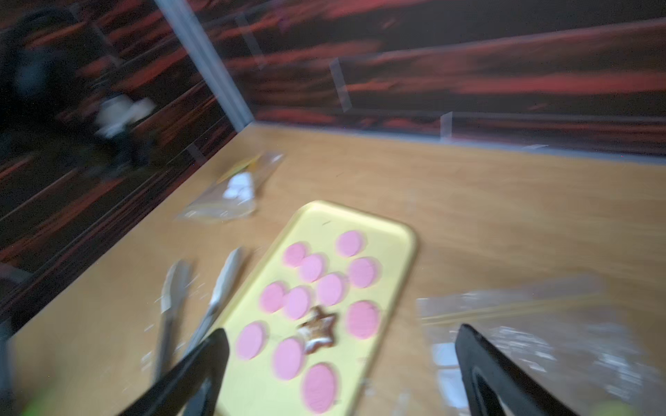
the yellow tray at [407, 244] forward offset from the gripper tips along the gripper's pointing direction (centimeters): 21.6
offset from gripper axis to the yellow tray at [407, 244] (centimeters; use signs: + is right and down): [+10.0, +10.9]
